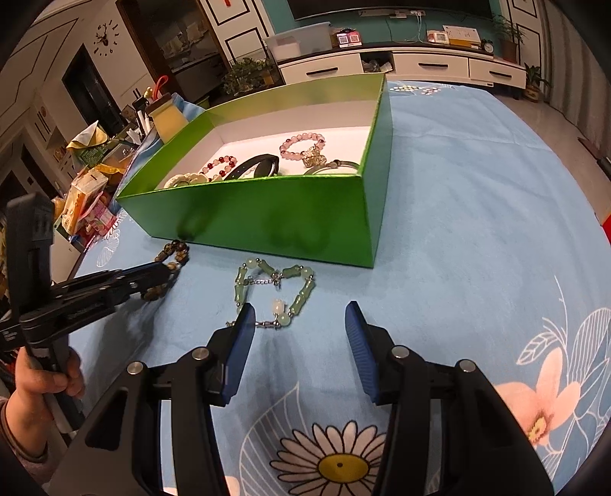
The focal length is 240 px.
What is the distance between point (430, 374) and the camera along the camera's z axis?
65mm

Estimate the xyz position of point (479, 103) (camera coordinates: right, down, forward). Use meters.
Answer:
(0.299, -0.245, 0.251)

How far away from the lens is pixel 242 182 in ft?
0.394

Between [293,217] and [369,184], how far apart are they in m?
0.047

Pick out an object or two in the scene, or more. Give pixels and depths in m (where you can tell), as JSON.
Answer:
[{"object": "pale green jade bracelet", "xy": [275, 292]}, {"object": "green box", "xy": [267, 214], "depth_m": 0.137}]

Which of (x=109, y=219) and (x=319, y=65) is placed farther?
(x=319, y=65)

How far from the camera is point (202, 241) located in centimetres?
20.9

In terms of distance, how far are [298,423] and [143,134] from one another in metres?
0.607

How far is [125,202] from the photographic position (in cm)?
20.2

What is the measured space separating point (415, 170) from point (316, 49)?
1.729 m

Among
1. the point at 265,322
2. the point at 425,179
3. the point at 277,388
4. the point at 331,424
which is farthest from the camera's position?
the point at 425,179

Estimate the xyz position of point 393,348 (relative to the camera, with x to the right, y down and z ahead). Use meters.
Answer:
(0.034, 0.037, 0.076)

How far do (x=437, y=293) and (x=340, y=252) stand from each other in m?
0.068

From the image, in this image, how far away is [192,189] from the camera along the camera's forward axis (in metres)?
0.140

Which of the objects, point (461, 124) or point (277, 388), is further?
point (461, 124)

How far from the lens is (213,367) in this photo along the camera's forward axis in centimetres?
6.7

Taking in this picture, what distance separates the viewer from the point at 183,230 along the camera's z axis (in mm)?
204

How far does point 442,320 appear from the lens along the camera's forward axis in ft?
0.377
